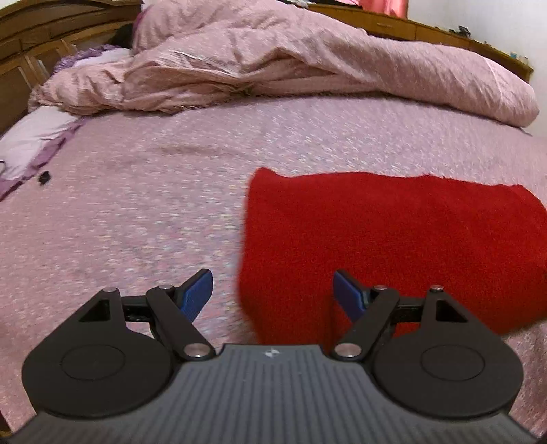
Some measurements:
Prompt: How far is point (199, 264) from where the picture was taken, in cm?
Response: 23.3 cm

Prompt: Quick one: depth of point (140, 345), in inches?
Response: 2.2 in

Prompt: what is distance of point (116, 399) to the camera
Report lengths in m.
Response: 0.036 m

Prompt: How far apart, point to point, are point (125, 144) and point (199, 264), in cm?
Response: 35.0 cm

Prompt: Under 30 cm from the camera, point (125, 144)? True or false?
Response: false

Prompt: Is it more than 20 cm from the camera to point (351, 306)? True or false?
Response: false

